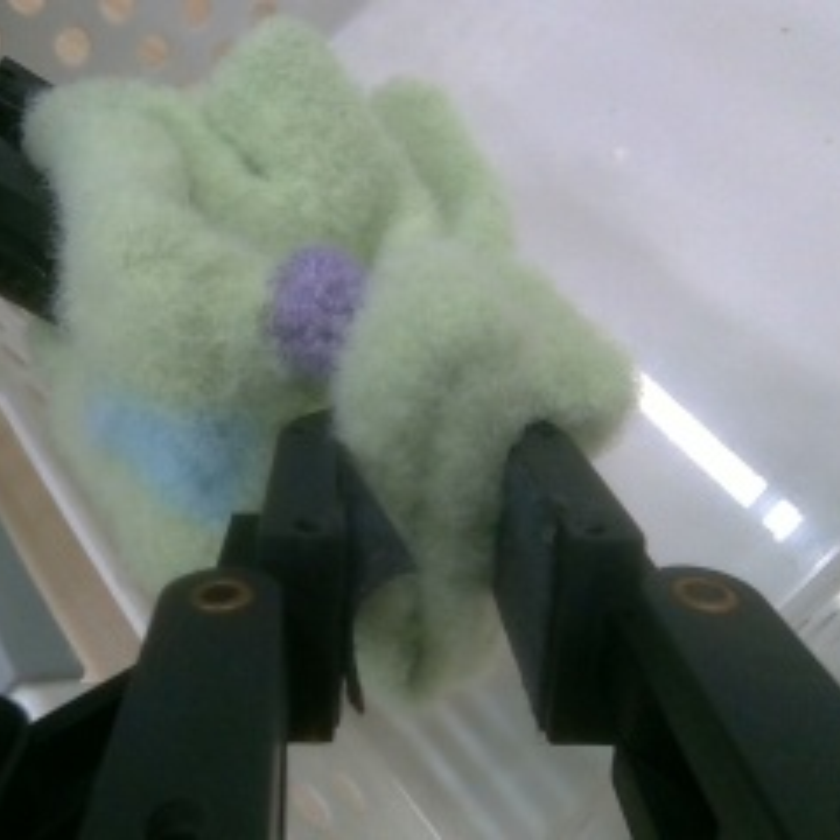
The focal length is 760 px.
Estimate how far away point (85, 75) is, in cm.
19.6
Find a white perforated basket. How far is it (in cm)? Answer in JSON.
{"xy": [792, 166], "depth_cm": 16.8}
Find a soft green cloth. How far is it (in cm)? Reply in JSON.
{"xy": [267, 166], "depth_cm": 10.7}
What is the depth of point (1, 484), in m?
0.219
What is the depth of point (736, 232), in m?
0.168
